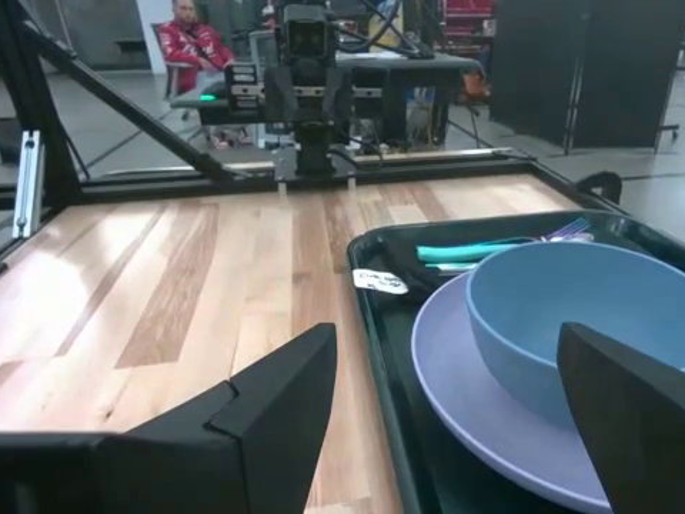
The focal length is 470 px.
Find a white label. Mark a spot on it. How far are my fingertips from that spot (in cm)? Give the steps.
Where the fingertips would meet: pixel (448, 339), depth: about 10.9 cm
White label: pixel (378, 280), depth: about 43.0 cm
Ahead = object depth - fingertip depth = 43.0 - 10.9 = 32.1 cm
Right of the fingertips: about -3.3 cm
Down from the fingertips: about 0.0 cm
Straight-line distance = sqrt(ahead^2 + right^2 + down^2) = sqrt(32.1^2 + (-3.3)^2 + 0.0^2) = 32.3 cm
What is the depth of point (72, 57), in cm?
60.4
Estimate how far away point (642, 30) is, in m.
3.74
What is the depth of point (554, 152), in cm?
419.8
